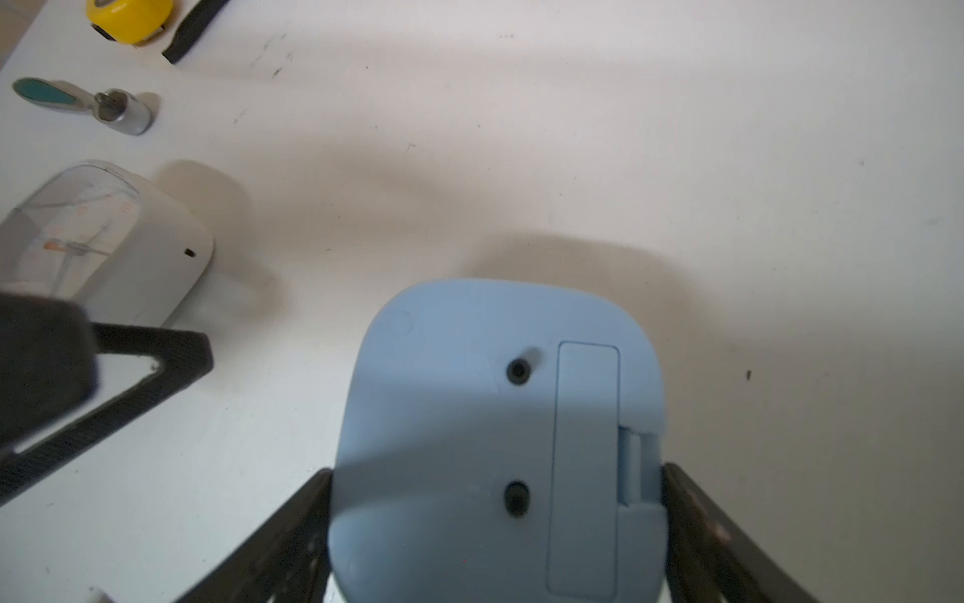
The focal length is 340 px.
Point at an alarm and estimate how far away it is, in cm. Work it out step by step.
Pixel: (496, 376)
Opposite edges: (339, 441), (660, 441)
Size in pixels = 660 − 339 = 321 px
True size ≈ 7.9 cm
Distance from the camera = focal length × true size ÷ size in pixels = 340 × 7.9 ÷ 321 = 8.4 cm
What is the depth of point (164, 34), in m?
0.28
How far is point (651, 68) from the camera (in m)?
0.18
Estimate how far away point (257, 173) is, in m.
0.21
